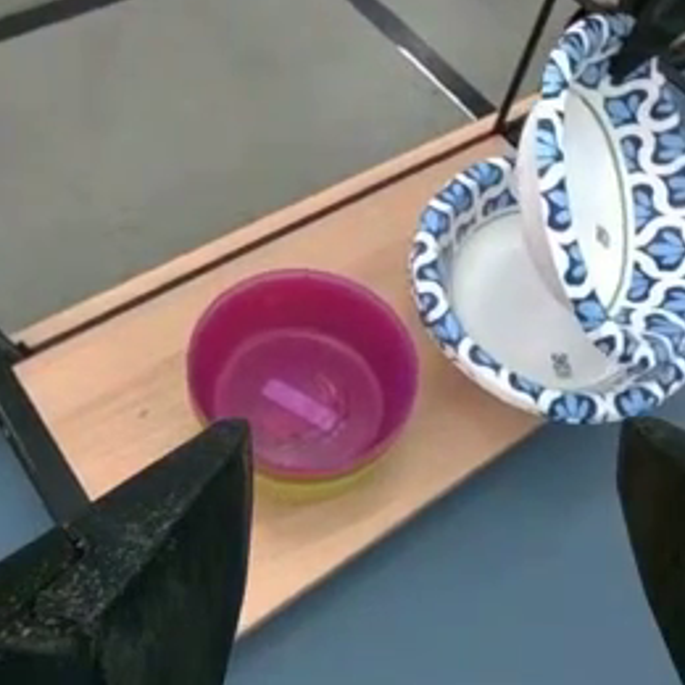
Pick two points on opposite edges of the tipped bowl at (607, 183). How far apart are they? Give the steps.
Actual size ≈ 19.8 cm
Opposite edges: (581, 18), (636, 370)
Size in pixels = √((636 - 581)² + (370 - 18)²) = 356 px
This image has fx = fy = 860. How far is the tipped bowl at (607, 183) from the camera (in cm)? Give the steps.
Depth = focal length · actual size / size in pixels = 860 · 19.8 / 356 = 47.8 cm
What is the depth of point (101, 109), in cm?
169.8
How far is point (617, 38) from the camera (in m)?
0.462
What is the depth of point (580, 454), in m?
0.567
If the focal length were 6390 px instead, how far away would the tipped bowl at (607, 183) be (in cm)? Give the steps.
Depth = focal length · actual size / size in pixels = 6390 · 19.8 / 356 = 355.4 cm
